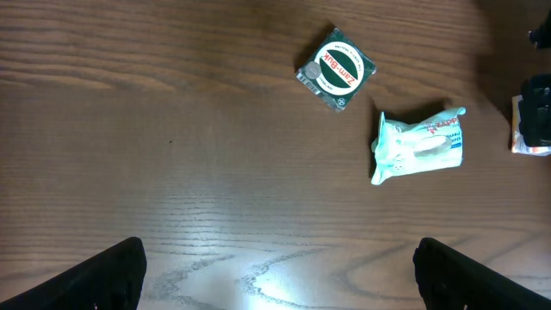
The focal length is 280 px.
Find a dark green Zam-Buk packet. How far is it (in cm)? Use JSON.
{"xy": [336, 72], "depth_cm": 29.7}
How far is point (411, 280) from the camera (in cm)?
35.3
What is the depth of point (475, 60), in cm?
34.8
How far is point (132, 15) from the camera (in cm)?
28.5
